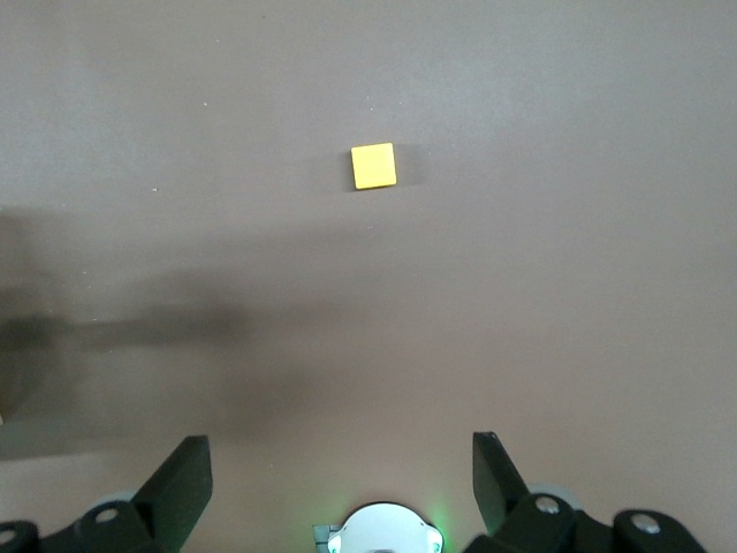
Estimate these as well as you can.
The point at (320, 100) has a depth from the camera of 568 millimetres.
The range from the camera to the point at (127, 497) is 737 millimetres.
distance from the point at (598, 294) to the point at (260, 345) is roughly 488 millimetres
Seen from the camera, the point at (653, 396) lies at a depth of 660 millimetres.
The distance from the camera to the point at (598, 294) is 622 millimetres.
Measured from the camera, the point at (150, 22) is 549 millimetres away.
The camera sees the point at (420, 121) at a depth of 571 millimetres.
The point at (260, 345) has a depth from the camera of 655 millimetres.
